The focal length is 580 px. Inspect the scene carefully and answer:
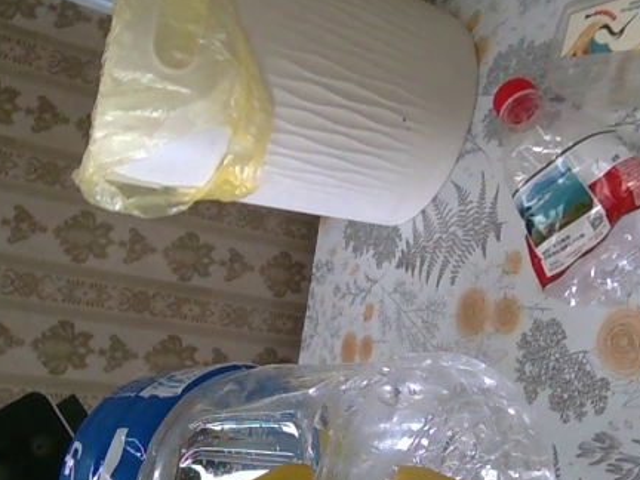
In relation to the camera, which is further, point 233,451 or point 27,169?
point 27,169

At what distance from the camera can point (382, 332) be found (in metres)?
0.58

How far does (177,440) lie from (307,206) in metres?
0.42

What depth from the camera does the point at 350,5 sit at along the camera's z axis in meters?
0.47

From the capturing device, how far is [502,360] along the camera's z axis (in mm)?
416

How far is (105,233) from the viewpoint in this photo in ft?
2.49

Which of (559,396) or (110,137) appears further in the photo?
(110,137)

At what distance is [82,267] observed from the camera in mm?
743

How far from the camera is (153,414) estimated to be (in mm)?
139

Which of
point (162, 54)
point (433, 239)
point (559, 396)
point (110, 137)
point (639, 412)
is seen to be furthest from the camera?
point (433, 239)

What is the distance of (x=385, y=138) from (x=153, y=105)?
187 mm

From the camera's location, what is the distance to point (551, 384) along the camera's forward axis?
36.9 centimetres

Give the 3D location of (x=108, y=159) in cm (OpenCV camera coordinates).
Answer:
(-15.7, -6.0, 44.3)

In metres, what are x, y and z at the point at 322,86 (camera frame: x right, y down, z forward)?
(0.002, -0.117, 0.452)

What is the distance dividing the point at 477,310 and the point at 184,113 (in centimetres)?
26.9

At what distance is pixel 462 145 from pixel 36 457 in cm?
41.8

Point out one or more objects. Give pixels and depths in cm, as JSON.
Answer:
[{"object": "red-labelled bottle", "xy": [580, 200], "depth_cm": 33.9}]

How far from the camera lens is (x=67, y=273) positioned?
0.73m
